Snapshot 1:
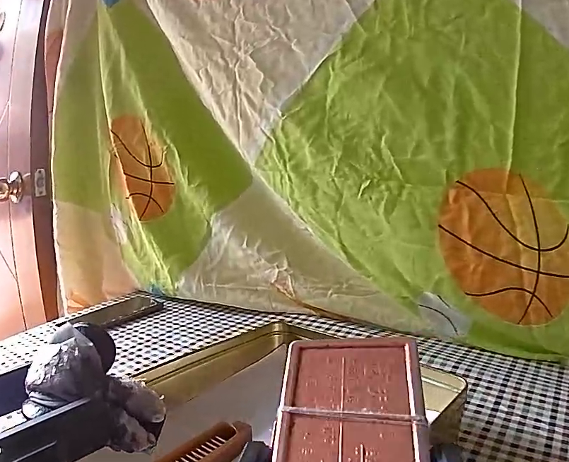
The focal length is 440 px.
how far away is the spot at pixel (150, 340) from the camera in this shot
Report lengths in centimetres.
approximately 50.5 cm
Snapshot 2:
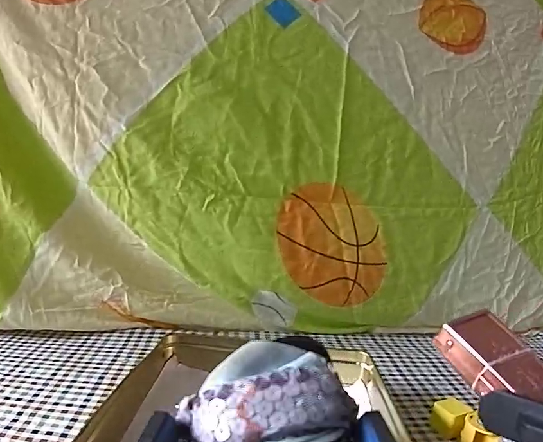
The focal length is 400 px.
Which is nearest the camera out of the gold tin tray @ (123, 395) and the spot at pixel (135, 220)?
the gold tin tray @ (123, 395)
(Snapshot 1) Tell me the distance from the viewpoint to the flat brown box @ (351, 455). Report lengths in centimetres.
approximately 9.9 cm
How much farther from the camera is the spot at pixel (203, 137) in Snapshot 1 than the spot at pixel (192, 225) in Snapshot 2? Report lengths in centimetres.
12.2 cm
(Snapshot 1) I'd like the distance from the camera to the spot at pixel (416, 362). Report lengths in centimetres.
approximately 12.4 cm
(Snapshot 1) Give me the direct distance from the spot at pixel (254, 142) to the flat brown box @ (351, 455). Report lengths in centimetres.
approximately 48.1 cm
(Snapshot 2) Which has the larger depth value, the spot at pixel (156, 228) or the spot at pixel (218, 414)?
the spot at pixel (156, 228)
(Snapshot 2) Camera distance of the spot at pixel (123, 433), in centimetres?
approximately 23.8 cm
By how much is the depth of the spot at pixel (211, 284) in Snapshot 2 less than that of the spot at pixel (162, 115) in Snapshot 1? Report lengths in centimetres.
11.8 cm
